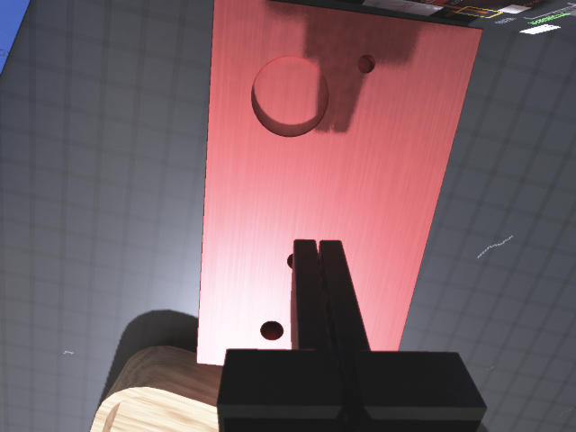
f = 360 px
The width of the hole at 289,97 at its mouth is 2.8 cm.
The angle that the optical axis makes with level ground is 71 degrees.
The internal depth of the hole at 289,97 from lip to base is 0.5 cm.
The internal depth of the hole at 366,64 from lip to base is 0.9 cm.
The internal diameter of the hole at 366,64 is 0.6 cm.
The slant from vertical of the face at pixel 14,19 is 16 degrees.
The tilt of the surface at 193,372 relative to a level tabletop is 90 degrees.
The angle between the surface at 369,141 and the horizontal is 0 degrees.
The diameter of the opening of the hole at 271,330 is 1.1 cm.
